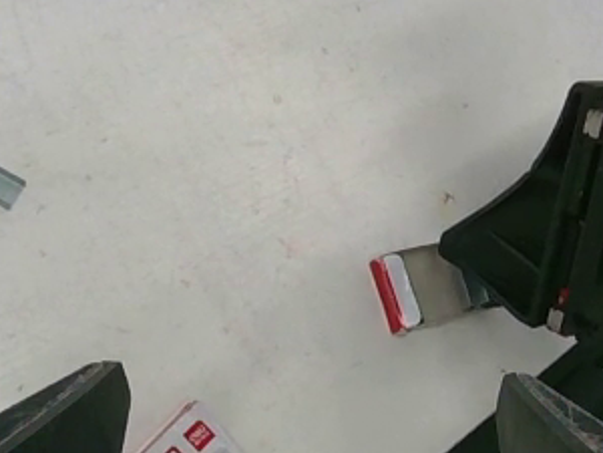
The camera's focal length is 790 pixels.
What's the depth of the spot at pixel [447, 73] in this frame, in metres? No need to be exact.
0.45m
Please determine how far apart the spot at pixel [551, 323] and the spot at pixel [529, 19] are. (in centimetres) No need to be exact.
25cm
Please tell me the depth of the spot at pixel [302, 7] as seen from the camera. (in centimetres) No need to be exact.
43cm
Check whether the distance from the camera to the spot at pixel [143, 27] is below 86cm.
yes
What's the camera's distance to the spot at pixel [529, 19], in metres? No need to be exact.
0.50m
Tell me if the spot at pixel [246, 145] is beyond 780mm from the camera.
no
